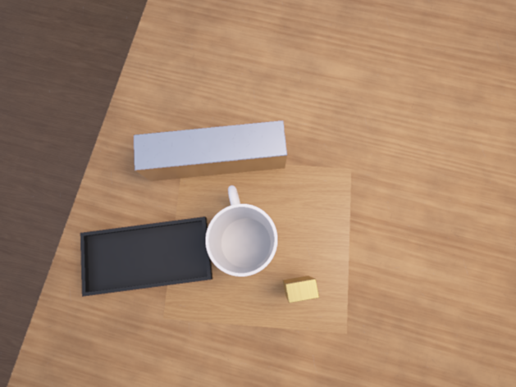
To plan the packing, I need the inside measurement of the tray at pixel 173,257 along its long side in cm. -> 17
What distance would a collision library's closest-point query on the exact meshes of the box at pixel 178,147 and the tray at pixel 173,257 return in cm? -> 6
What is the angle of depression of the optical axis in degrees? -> 79
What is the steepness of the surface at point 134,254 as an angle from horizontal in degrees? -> 0
